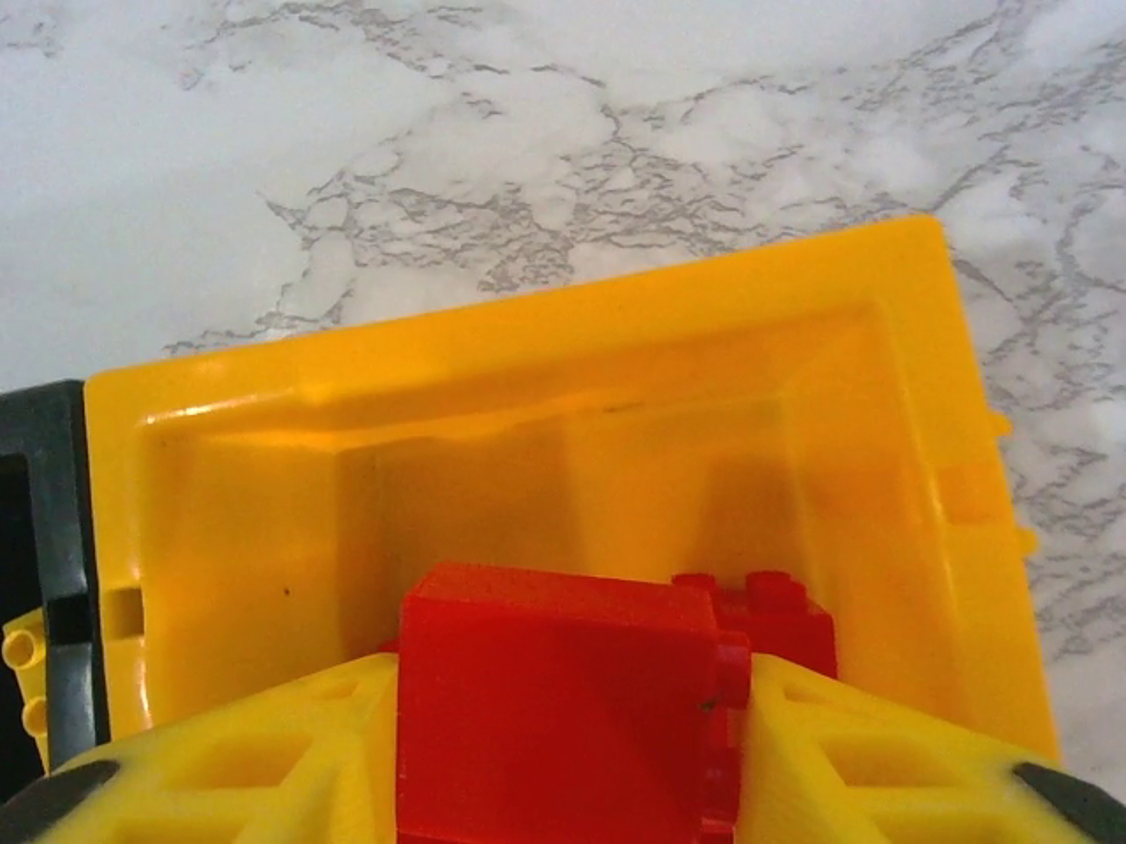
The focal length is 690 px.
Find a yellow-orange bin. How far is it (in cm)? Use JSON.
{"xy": [764, 408], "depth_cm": 15.8}
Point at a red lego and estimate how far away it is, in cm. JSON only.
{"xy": [560, 695], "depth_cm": 8.2}
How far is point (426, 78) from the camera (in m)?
0.182
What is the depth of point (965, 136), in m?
0.159
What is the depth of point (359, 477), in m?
0.162
